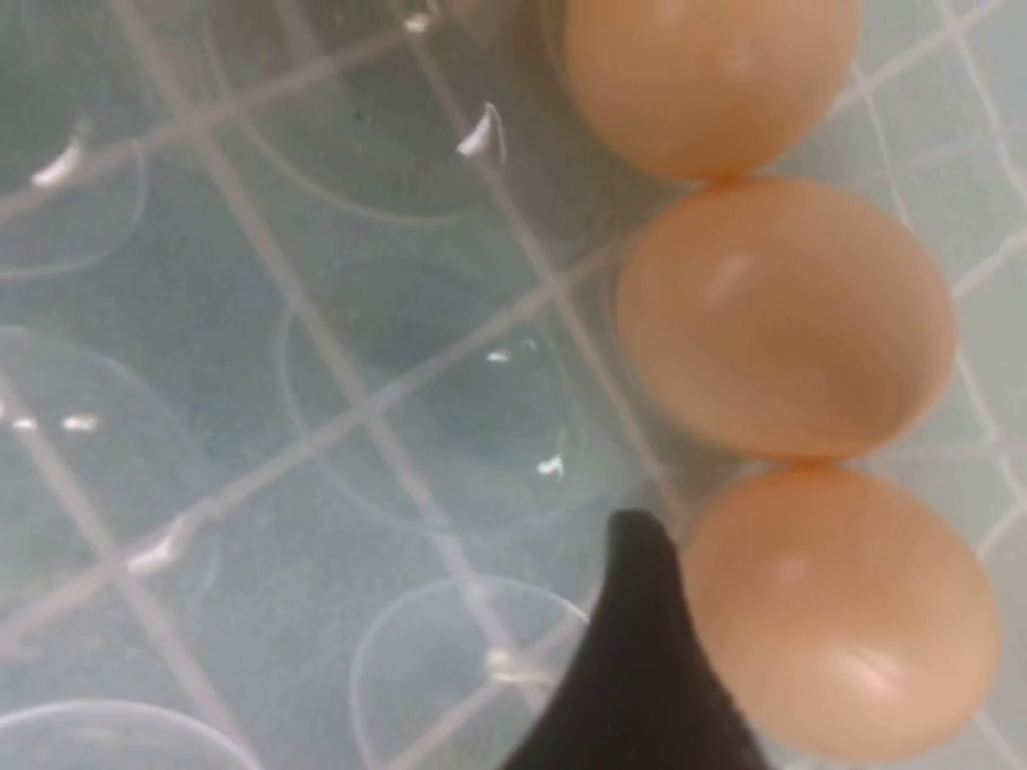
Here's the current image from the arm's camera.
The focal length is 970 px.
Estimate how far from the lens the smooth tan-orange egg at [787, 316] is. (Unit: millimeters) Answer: ~146mm.
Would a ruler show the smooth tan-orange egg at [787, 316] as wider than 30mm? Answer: Yep.
